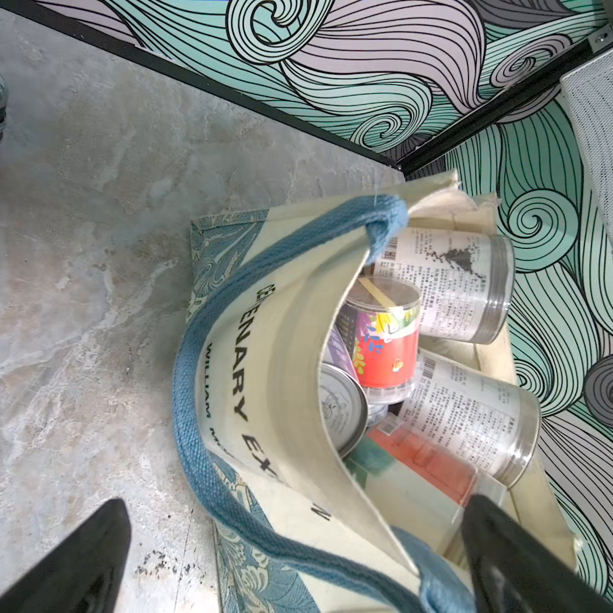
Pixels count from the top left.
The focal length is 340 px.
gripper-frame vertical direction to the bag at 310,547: down
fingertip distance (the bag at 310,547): 9.0 centimeters
